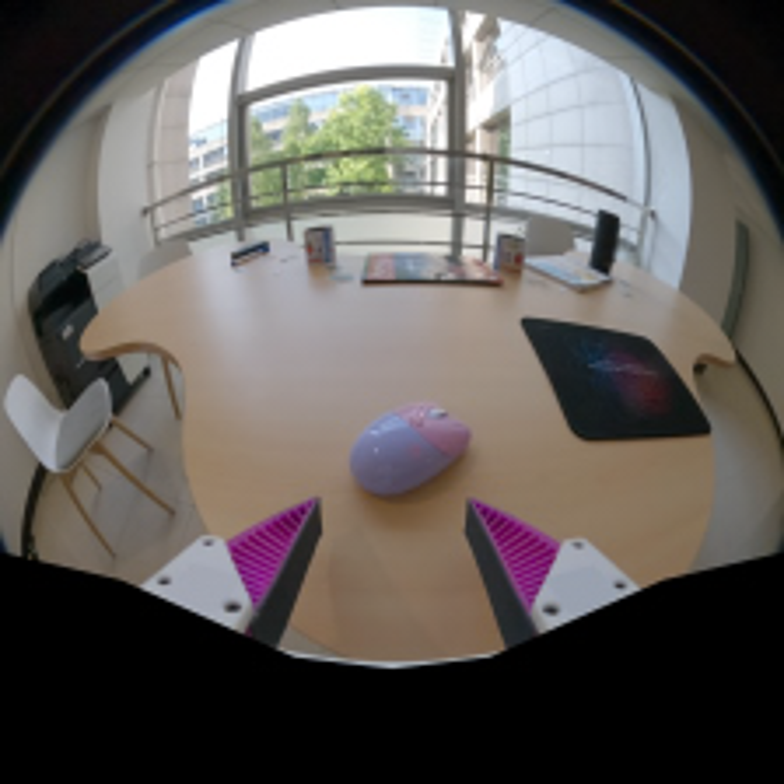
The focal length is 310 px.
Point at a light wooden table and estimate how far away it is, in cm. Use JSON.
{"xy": [316, 351], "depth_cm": 36.8}
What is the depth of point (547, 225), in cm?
128.2
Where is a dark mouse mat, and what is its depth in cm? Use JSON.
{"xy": [617, 376], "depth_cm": 32.9}
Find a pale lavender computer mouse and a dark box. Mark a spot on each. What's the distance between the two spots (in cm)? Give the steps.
Pale lavender computer mouse: at (411, 449), depth ≈ 21.4 cm
Dark box: at (320, 246), depth ≈ 63.1 cm
Gap in the image plane ≈ 41.1 cm
Depth gap = 63.1 − 21.4 = 41.7 cm
Distance = √(gap in the image plane² + depth gap²) = √(41.1² + 41.7²) = 58.5 cm
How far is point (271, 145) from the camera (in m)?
1.421
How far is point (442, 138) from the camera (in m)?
1.385
